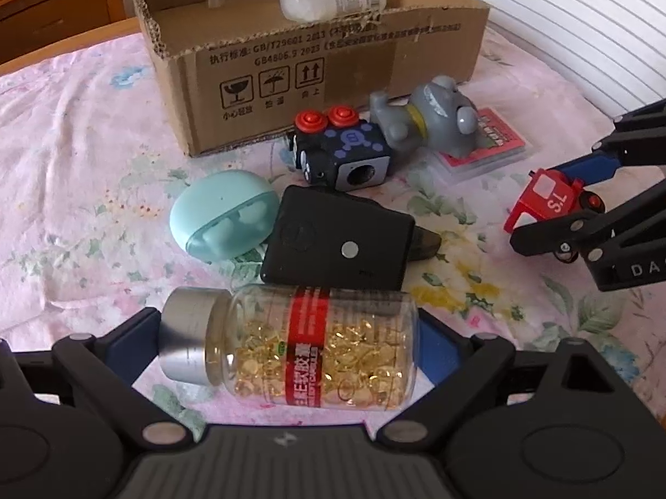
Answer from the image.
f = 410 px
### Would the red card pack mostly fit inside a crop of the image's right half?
Yes.

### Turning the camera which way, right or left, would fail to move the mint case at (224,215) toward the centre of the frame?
Right.

